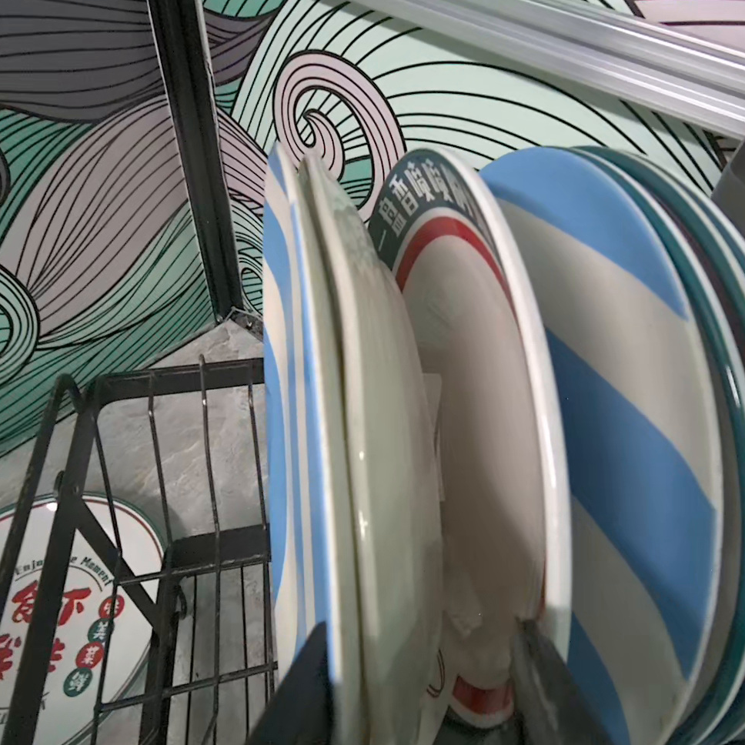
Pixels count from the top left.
### Which way, and how far, should the hand shift sideways to be centered on the blue-white striped plate located at x=636, y=388, in centimeters?
Right: 5.2 centimeters.

### The blue-white striped plate located at x=636, y=388 — how far ahead of the fingertips along the approach axis, in centimeters?
4.5 centimeters.

### Self-check: in my camera frame, up or down to aim at the blue-white striped plate located at x=636, y=388?
Up.

